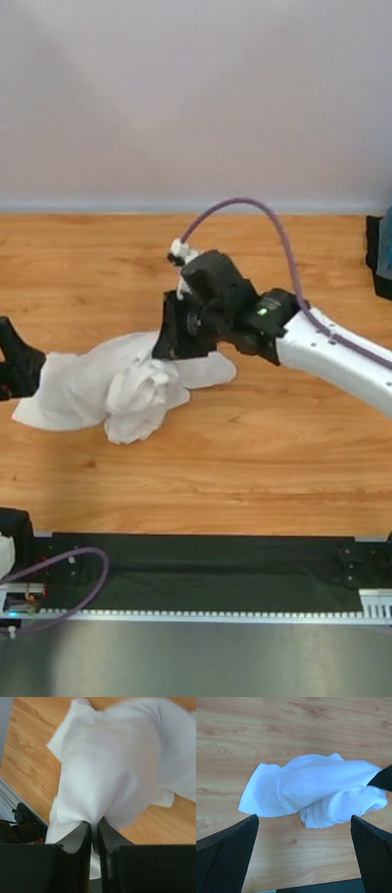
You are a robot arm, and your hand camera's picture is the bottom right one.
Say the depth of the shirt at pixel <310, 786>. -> Around 320 millimetres
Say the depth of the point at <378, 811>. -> Around 518 millimetres
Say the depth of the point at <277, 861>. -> Around 422 millimetres
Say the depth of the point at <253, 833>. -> Around 135 millimetres
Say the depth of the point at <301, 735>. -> Around 521 millimetres
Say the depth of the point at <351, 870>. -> Around 456 millimetres
